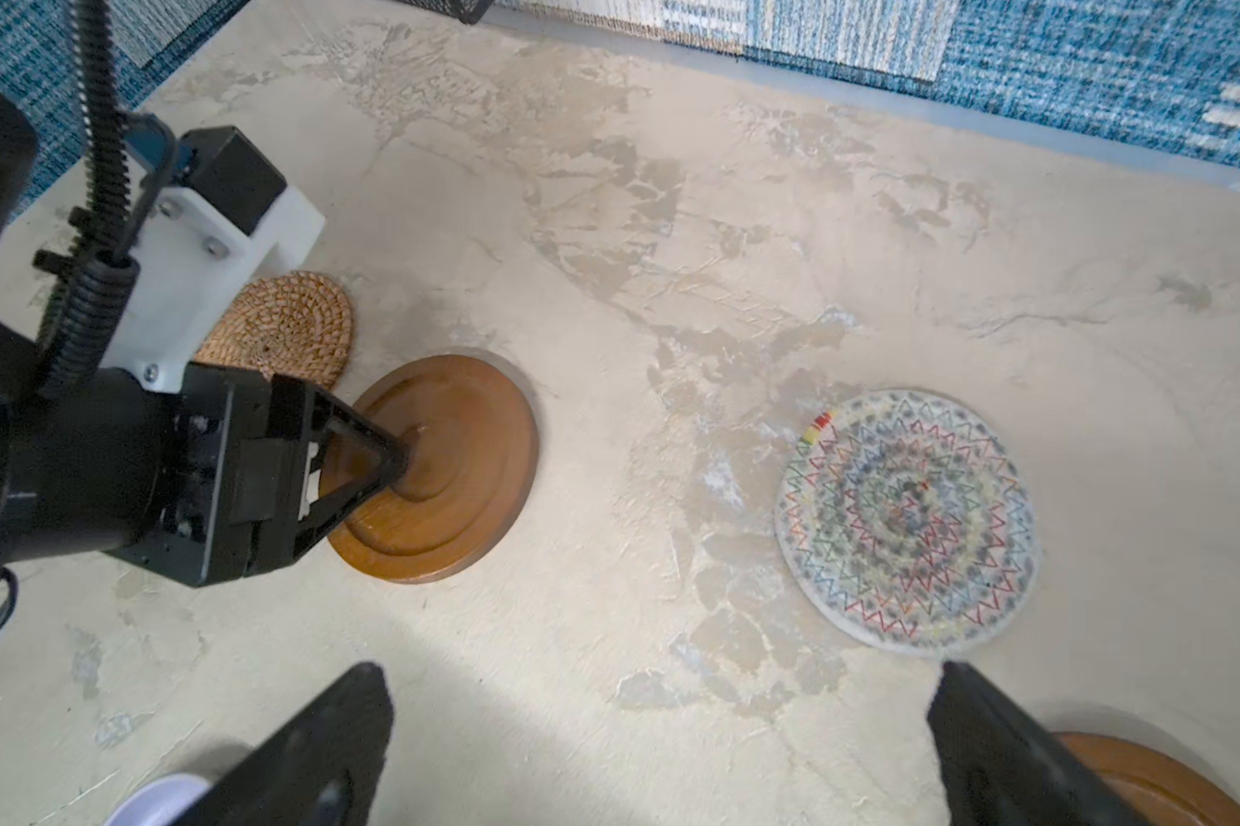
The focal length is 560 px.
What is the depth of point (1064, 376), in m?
0.26
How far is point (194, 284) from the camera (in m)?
0.20
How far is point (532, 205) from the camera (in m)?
0.35
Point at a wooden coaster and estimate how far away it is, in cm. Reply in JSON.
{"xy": [446, 402], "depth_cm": 29.1}
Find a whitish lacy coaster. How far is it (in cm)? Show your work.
Location: (905, 512)
Endpoints: (797, 578), (1016, 472)
Span in pixels = sqrt((1016 - 797)^2 + (578 - 472)^2) = 243 px
Actual span ≈ 10.6 cm
Depth = focal length * actual span / span in pixels = 560 * 10.6 / 243 = 24.4 cm
